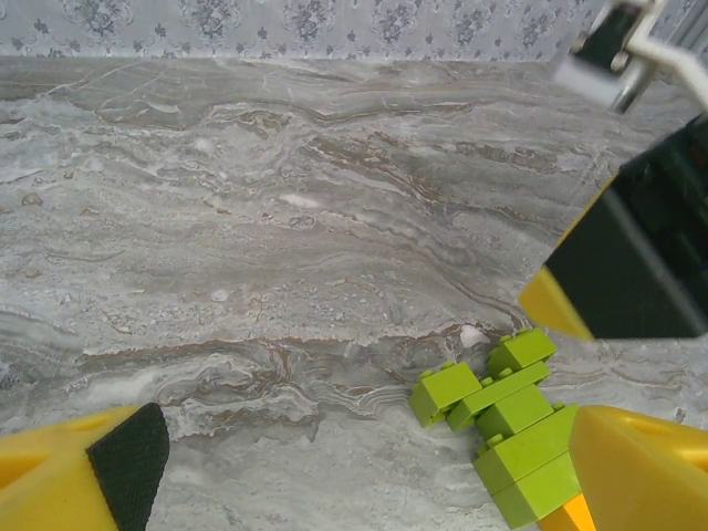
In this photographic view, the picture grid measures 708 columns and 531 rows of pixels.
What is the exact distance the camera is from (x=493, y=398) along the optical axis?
9.72 inches

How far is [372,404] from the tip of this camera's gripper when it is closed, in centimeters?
18.0

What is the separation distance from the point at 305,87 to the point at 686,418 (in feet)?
1.519

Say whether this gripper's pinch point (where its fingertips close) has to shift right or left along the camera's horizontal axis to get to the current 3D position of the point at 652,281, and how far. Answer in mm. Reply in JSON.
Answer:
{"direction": "right", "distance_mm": 100}

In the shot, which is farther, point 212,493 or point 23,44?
point 23,44

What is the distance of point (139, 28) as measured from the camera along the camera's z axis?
48.1cm

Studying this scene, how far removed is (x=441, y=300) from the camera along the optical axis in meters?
0.327

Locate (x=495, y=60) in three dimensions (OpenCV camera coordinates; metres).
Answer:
(0.199, -0.303, 0.634)

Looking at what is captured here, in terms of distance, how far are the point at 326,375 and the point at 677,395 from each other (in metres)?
0.252

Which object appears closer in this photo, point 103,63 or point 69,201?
point 69,201

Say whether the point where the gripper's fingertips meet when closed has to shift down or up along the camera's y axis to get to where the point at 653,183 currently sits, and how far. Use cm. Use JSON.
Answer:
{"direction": "up", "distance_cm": 6.3}

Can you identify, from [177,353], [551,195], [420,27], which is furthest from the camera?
[420,27]

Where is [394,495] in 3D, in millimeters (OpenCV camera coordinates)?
(19, 124, 235)

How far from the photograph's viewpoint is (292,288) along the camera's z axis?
31.2 cm

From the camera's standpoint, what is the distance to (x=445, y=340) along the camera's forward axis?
0.305m

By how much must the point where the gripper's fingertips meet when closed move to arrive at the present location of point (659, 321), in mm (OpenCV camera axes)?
(104, -16, 58)

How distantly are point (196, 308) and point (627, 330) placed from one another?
244 millimetres

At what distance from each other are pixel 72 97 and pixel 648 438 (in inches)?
19.84

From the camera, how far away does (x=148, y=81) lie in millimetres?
448

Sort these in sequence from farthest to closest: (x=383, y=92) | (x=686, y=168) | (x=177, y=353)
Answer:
(x=383, y=92)
(x=177, y=353)
(x=686, y=168)

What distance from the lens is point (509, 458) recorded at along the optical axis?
0.227 meters

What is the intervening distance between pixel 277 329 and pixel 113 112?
0.283 m

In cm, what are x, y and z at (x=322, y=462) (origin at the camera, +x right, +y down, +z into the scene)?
(-2.0, 10.9, 23.9)

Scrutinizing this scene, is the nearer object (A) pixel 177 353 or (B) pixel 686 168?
(B) pixel 686 168

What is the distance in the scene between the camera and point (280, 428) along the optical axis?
24.7 centimetres

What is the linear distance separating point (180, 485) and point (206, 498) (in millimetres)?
15

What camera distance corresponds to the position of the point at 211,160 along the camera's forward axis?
1.262ft
